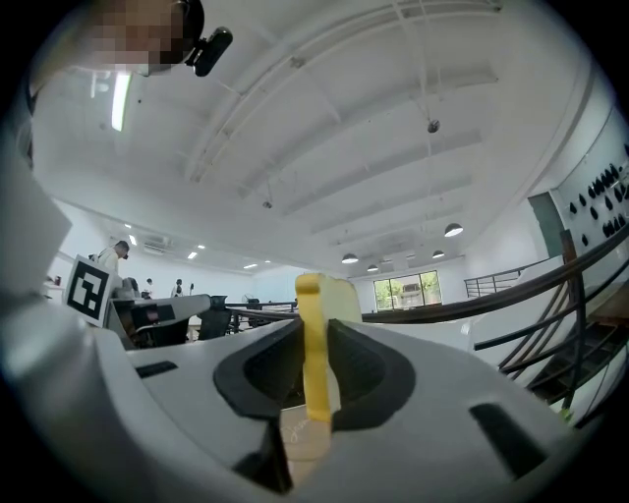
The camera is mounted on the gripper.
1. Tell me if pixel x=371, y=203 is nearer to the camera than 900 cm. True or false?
true
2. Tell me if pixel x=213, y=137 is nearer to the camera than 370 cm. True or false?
true
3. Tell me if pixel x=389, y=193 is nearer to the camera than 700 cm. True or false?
true
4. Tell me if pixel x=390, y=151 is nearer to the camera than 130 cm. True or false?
false
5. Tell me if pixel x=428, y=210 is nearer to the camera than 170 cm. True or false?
false
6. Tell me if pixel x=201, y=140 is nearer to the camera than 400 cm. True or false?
true
